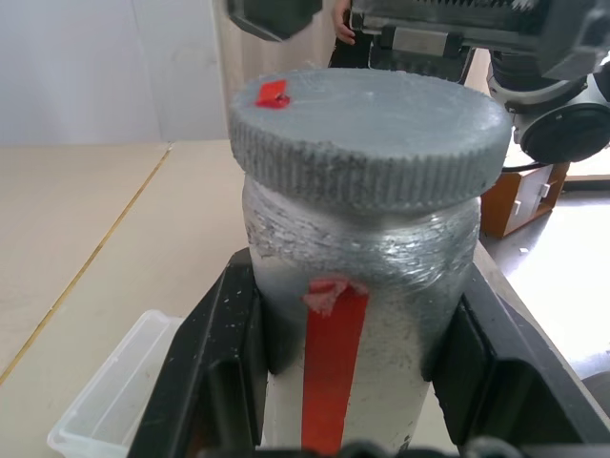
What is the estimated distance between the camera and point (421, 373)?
0.244 ft

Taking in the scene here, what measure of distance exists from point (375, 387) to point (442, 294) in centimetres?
2.3

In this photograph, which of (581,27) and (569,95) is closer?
(581,27)

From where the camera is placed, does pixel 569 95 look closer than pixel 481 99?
No

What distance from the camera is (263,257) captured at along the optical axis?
65 millimetres

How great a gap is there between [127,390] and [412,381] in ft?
0.709

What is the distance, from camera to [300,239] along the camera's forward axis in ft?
0.192

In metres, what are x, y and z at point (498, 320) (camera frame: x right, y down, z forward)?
(0.034, 0.016, 0.065)

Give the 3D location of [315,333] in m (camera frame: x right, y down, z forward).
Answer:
(0.002, 0.018, 0.065)

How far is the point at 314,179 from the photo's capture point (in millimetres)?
53

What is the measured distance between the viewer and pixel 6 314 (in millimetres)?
298

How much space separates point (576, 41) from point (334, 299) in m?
0.082

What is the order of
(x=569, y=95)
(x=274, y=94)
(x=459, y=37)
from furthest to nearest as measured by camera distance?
(x=569, y=95) → (x=459, y=37) → (x=274, y=94)

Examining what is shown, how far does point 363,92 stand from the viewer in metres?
0.069

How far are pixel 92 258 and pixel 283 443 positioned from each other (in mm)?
333

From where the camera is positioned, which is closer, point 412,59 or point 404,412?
point 404,412

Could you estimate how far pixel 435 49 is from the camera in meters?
0.117

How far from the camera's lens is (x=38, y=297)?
0.314 m

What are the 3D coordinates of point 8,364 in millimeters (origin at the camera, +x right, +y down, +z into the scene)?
(-206, 93, 257)

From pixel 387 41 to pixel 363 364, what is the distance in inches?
4.19

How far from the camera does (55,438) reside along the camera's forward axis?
179 mm

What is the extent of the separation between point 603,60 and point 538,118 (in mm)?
195

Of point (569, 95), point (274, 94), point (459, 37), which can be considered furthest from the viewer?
point (569, 95)
